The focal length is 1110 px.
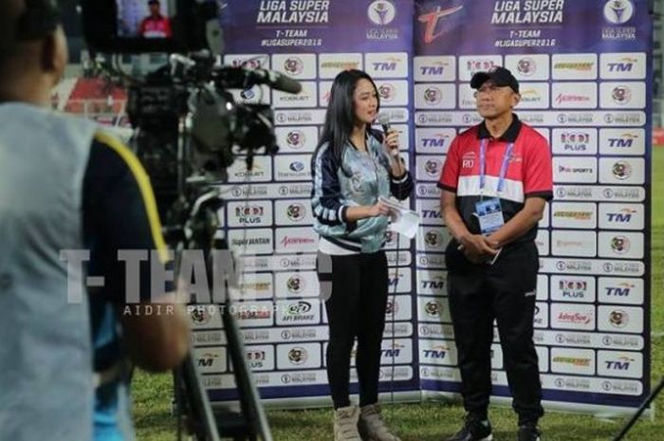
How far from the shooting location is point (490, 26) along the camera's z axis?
17.3 ft

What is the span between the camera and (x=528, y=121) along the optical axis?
527cm

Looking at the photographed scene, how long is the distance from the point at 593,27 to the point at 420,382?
6.38 feet

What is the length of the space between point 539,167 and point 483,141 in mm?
282

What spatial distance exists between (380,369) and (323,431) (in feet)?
1.57

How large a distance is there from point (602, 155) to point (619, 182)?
149 mm

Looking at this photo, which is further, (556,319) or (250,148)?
(556,319)

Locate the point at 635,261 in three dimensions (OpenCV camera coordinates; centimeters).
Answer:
(140, 19, 516)

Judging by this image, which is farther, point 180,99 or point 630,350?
point 630,350

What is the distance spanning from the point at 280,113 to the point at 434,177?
0.81 meters

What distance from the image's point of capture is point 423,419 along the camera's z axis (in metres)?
5.46

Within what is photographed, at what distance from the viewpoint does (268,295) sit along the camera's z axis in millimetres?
5406

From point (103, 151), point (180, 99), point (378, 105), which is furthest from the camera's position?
point (378, 105)

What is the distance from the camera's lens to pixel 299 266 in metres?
5.38

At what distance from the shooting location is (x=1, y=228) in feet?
5.00

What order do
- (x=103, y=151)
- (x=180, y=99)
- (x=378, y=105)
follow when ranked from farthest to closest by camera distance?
1. (x=378, y=105)
2. (x=180, y=99)
3. (x=103, y=151)

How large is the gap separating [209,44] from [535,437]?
10.4ft

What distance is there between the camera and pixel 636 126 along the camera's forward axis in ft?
16.6

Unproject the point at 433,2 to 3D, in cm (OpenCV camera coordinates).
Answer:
(49, -104, 532)

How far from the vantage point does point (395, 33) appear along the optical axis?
17.4 feet

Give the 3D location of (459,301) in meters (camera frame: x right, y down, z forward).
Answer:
(0.57, 0.36, 4.96)

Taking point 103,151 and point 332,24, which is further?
point 332,24

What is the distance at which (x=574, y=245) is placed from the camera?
527 cm
